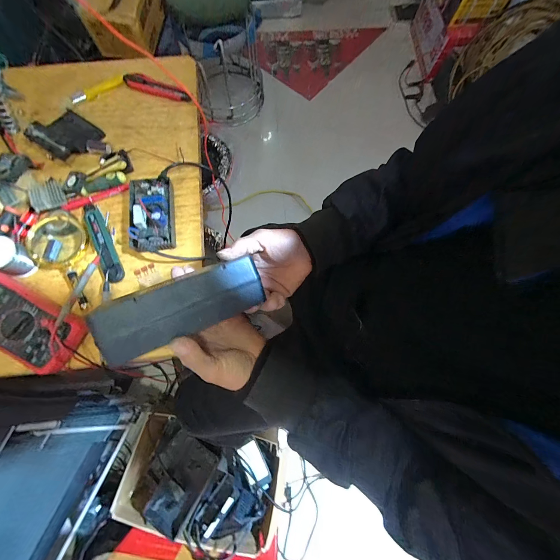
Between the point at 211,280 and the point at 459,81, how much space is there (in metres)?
1.374

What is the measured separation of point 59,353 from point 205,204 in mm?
808

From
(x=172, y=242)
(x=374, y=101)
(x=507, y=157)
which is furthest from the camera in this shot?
(x=374, y=101)

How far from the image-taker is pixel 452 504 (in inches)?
9.09

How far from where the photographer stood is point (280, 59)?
4.117 ft

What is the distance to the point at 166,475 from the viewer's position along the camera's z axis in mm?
648

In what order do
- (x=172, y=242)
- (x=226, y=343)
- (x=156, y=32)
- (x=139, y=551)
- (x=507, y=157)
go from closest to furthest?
(x=507, y=157), (x=226, y=343), (x=172, y=242), (x=139, y=551), (x=156, y=32)

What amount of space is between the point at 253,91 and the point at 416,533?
4.665 feet

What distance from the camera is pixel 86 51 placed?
3.383 feet

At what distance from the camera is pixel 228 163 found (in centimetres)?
105.9

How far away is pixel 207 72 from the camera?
977 millimetres

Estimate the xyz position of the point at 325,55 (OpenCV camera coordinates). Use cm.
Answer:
(23.2, -113.7, 130.5)

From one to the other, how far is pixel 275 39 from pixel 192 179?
1310 millimetres

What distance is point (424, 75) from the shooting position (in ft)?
4.162

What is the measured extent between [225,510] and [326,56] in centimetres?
186.0

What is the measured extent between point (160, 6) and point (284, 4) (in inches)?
28.37

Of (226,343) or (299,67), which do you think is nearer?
(226,343)

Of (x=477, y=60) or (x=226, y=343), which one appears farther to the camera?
(x=477, y=60)

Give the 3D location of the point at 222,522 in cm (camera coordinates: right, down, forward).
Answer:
(-14.0, 58.7, 62.3)

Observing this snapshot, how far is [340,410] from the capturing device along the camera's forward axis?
0.979 feet

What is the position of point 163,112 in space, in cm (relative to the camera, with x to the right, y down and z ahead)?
(-24.4, -34.9, 53.8)

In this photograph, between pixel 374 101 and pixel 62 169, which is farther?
pixel 374 101

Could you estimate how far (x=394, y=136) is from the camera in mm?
1188
